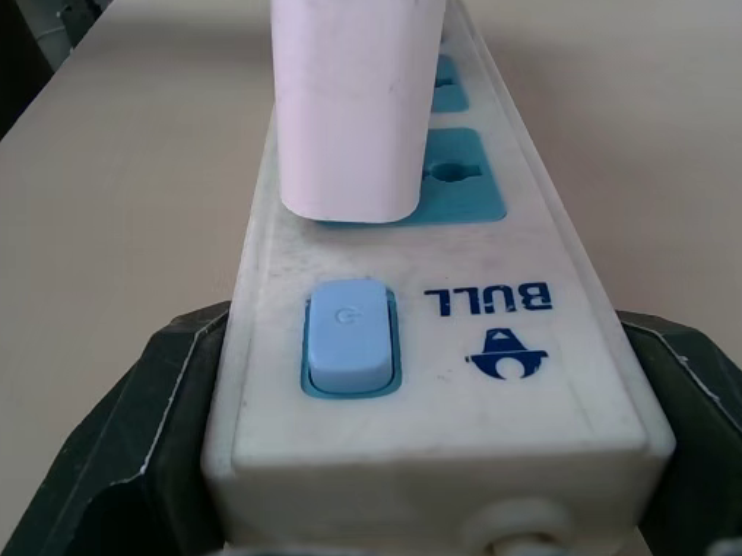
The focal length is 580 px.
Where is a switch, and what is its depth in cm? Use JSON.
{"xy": [349, 339], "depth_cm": 7.2}
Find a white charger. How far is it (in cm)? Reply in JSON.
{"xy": [354, 63], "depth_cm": 7.5}
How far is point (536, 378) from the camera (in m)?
0.07
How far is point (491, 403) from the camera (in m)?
0.07
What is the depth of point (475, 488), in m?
0.07
